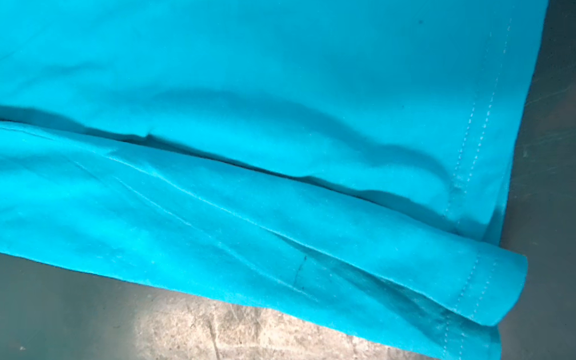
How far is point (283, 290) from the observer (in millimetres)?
205

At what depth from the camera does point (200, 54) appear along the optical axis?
0.197 meters

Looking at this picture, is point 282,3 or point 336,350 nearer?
point 282,3

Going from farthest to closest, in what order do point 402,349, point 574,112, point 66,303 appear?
point 66,303, point 402,349, point 574,112

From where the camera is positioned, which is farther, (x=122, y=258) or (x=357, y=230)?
(x=122, y=258)

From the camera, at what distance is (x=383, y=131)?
0.191 meters

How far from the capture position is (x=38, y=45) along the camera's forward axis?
0.678 feet

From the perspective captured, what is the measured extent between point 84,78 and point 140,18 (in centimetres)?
4.5

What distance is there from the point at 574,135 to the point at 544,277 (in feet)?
0.203

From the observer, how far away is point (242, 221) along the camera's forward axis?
0.201 meters

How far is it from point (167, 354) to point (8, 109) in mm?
166

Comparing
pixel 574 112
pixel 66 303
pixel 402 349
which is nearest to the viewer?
pixel 574 112

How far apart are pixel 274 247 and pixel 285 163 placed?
0.042 metres

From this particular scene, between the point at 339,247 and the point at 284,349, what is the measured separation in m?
0.068

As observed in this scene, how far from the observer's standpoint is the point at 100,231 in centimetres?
21.5

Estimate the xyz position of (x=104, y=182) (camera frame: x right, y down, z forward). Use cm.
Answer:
(-10.4, 0.1, 20.8)

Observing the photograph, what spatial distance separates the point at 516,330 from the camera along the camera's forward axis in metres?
0.197

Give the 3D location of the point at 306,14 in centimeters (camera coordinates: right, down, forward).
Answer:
(0.7, -7.4, 18.9)

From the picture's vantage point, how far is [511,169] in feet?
0.612

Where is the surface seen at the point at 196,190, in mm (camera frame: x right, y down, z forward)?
(-47, 5, 193)

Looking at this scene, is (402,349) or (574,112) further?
(402,349)

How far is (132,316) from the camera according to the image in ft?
0.734

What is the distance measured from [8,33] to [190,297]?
0.177 metres
